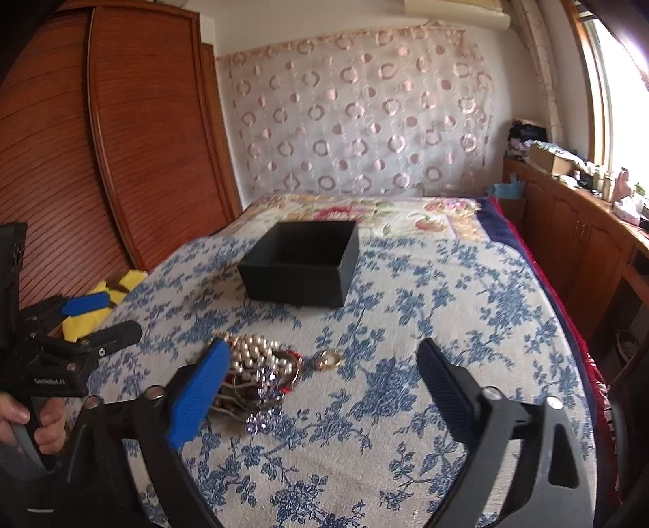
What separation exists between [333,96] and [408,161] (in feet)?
2.722

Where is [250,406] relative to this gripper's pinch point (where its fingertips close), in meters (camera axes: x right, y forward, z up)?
(-0.060, 0.048, -0.071)

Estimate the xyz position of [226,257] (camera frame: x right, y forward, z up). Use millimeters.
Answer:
(-178, 437, 31)

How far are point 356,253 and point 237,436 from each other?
269 millimetres

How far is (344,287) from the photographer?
0.284m

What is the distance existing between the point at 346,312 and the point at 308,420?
132 millimetres

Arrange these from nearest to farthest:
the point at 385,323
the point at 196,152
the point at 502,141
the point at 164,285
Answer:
the point at 385,323
the point at 164,285
the point at 196,152
the point at 502,141

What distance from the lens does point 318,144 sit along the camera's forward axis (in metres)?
1.952

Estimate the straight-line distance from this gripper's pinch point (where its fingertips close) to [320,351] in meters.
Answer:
0.118

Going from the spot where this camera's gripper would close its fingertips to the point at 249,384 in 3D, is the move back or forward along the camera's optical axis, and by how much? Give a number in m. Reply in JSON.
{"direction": "forward", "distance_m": 0.055}

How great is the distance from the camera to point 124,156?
672 mm

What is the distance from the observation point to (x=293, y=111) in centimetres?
180.8

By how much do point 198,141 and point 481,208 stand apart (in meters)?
1.576

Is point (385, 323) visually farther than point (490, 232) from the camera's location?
No

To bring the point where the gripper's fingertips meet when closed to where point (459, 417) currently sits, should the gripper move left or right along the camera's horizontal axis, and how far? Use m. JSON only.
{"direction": "right", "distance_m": 0.043}

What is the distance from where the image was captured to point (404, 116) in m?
1.642

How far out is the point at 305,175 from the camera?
7.010 feet

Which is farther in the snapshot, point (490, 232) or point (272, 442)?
point (490, 232)

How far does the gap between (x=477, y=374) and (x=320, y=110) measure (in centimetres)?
215.6

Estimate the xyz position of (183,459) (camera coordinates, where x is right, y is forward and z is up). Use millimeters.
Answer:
(-120, 146, -159)

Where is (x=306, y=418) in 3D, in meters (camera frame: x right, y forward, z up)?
(-0.013, 0.181, -0.119)

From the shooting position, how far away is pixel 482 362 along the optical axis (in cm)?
19.2

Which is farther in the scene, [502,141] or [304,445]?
[502,141]

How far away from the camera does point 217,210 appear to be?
132.4 centimetres

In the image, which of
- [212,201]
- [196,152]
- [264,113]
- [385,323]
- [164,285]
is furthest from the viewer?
[264,113]

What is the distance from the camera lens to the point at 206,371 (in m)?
0.084

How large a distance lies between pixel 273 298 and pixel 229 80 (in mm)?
2438
